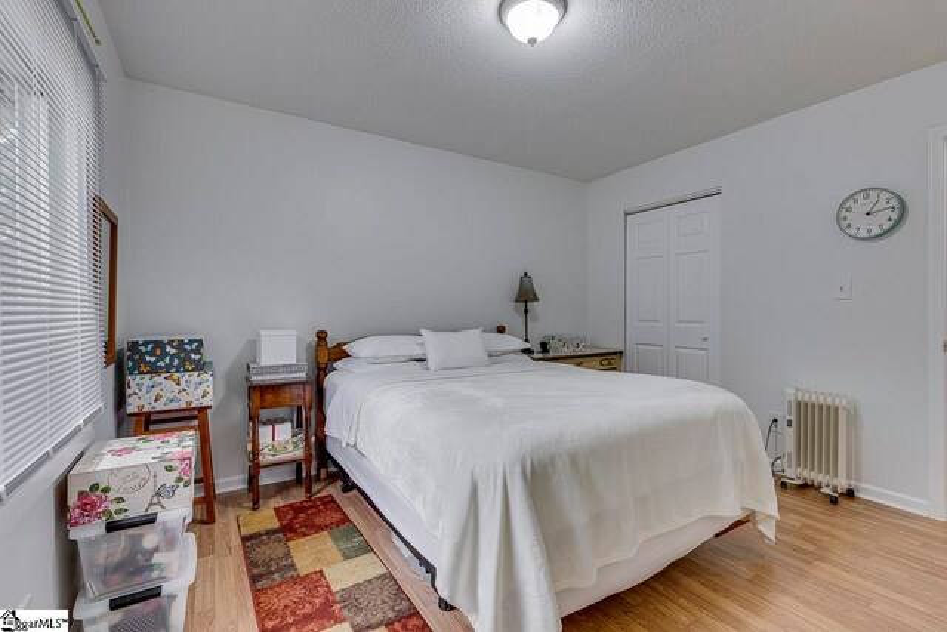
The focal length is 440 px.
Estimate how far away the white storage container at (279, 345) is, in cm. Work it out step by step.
Endpoints: (256, 347), (298, 348)
Physical span ≈ 25.6 cm
Span in the image = √((298 − 256)² + (348 − 347)²) = 42 px
Depth = focal length × physical span ÷ span in the image = 440 × 25.6 ÷ 42 = 268.2 cm
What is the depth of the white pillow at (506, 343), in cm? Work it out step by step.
Endpoints: (484, 343), (530, 346)
Physical span ≈ 36.2 cm
Span in the image = √((530 − 484)² + (346 − 343)²) = 46 px
Depth = focal length × physical span ÷ span in the image = 440 × 36.2 ÷ 46 = 346.3 cm
